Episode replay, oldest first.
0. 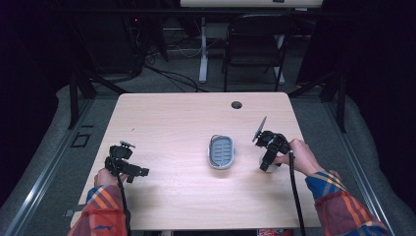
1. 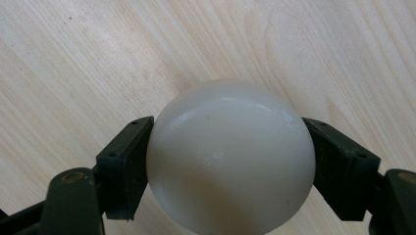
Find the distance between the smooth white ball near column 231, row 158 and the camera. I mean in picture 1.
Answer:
7.4 cm
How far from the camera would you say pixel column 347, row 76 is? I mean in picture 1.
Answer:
14.2 cm
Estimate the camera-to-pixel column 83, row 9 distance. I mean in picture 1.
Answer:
13.5 cm
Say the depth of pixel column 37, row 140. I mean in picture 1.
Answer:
16.0 cm
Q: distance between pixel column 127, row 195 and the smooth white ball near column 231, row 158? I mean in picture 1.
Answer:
3.6 cm
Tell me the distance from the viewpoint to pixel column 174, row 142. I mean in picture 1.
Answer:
7.5 cm
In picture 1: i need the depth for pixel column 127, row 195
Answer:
6.8 cm
